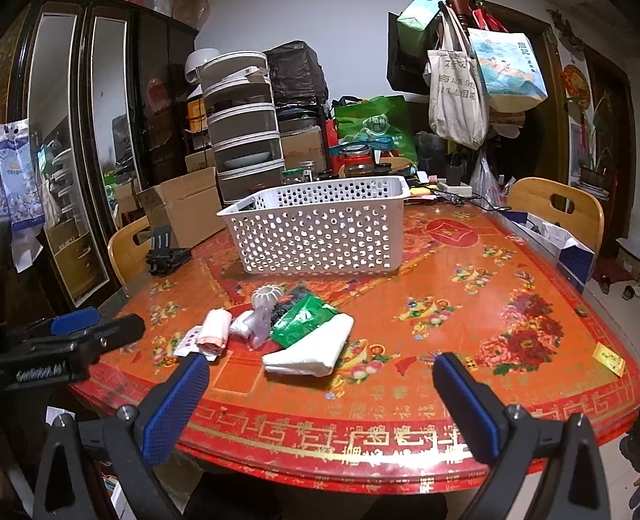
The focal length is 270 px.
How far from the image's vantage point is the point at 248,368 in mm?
272

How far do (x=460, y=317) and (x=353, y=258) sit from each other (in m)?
0.179

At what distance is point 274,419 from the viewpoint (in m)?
0.208

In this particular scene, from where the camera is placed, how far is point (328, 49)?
50.79 inches

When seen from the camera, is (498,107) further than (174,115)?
No

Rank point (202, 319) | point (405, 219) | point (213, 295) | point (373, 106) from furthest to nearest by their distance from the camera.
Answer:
point (373, 106)
point (405, 219)
point (213, 295)
point (202, 319)

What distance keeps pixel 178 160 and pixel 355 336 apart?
142.4 centimetres

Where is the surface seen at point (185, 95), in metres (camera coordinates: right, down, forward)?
(-0.794, -0.996, 1.219)

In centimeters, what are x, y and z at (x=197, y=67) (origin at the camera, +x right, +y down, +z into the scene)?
(-69.5, -112.1, 111.6)

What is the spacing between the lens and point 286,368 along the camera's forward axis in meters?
0.236

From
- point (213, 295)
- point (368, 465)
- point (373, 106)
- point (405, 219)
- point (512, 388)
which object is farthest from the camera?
point (373, 106)

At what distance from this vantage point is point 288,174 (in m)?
0.711

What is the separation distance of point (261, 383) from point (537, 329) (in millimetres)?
327

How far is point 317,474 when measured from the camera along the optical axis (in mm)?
156

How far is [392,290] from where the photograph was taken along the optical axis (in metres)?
0.367

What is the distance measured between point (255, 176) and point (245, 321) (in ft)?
2.093

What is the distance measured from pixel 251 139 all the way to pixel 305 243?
543mm

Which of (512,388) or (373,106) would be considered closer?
(512,388)

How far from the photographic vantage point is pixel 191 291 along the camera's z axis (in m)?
0.459

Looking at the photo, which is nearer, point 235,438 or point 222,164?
point 235,438

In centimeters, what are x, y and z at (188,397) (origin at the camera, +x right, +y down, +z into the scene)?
(-5.1, 5.3, 8.5)

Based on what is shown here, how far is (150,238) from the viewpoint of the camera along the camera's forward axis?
0.825 m

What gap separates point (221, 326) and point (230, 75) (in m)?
0.789
